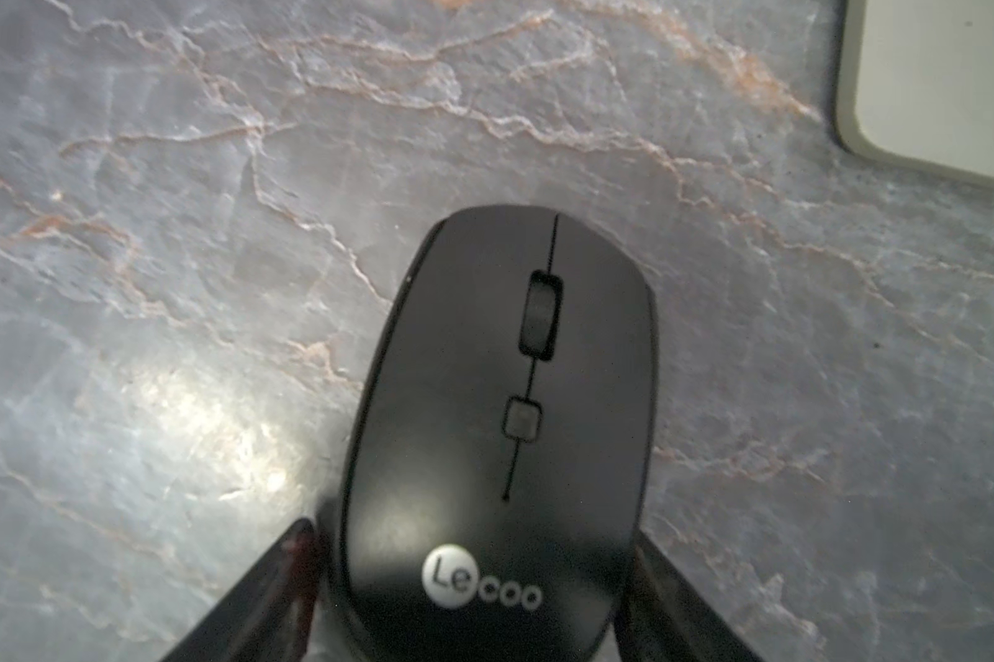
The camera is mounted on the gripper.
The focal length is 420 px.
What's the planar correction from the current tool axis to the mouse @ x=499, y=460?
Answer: 7 millimeters right, 29 millimeters up
